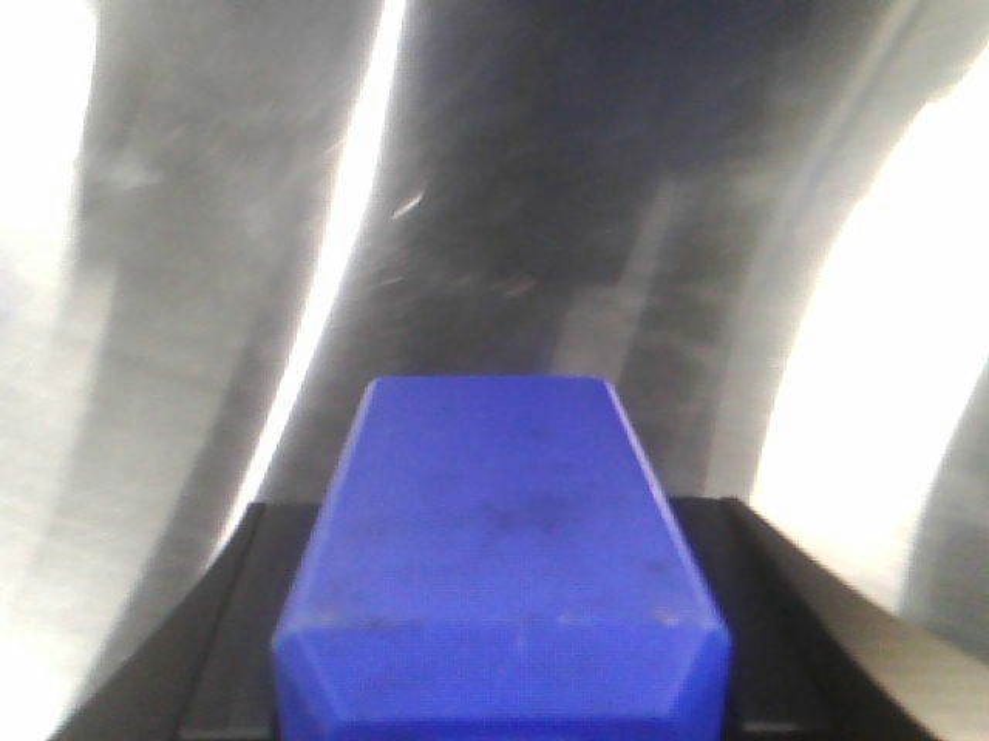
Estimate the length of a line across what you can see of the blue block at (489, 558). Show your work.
Real size ~ 3.8 cm
Endpoints: (303, 558), (691, 558)
Size in pixels = 691 - 303 = 388 px
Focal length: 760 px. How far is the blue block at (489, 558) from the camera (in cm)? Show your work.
Depth = focal length * real size / size in pixels = 760 * 3.8 / 388 = 7.4 cm
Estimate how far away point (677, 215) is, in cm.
24.9
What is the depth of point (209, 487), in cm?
23.4
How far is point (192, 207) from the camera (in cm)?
24.9
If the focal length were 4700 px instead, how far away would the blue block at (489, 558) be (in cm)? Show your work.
Depth = focal length * real size / size in pixels = 4700 * 3.8 / 388 = 46.0 cm
